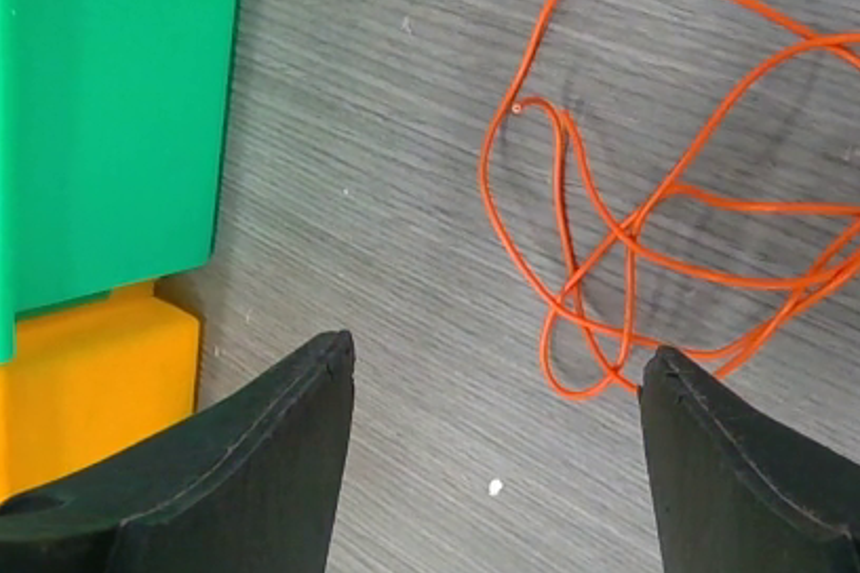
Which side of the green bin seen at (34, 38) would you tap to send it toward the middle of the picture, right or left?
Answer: left
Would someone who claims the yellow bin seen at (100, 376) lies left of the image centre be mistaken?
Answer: no
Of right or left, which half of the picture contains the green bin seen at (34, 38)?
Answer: left
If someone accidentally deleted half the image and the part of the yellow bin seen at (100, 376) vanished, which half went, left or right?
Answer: left
